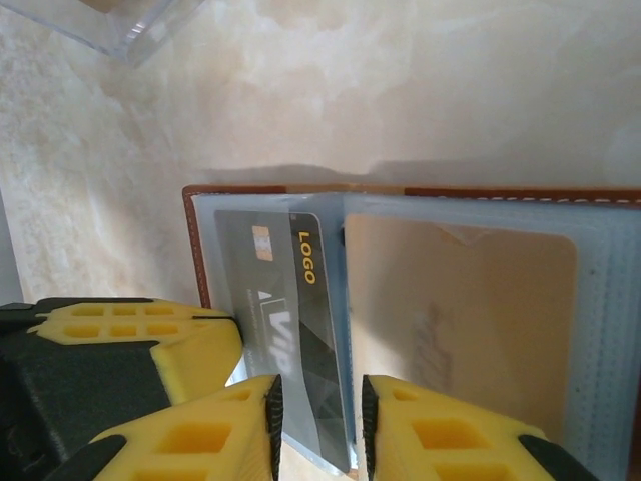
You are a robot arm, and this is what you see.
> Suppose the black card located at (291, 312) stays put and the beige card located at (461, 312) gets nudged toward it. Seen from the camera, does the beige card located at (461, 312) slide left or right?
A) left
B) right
A
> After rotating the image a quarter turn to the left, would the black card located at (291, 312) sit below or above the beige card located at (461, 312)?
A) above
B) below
B
